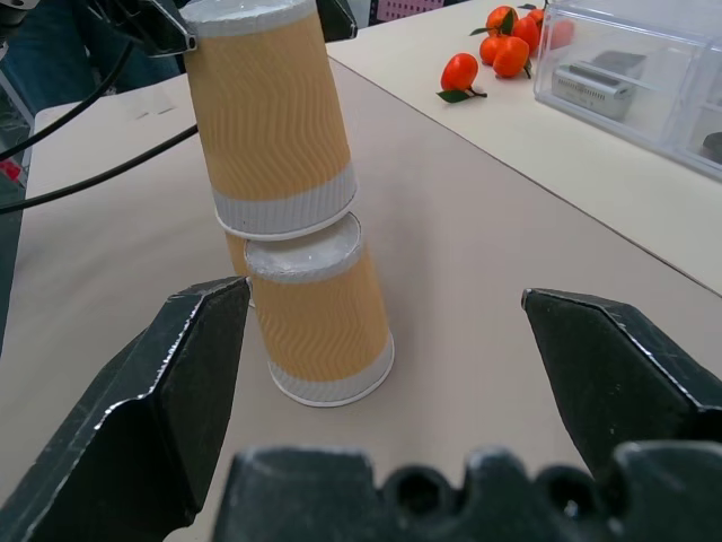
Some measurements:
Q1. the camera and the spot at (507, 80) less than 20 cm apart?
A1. No

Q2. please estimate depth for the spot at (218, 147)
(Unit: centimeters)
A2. Maybe 16.7 cm.

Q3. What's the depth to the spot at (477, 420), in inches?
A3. 8.3 in.

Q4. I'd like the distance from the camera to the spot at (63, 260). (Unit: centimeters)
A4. Its depth is about 33.5 cm.

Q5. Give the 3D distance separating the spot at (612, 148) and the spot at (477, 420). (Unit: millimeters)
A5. ~298 mm

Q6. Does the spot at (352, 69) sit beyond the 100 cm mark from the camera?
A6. No

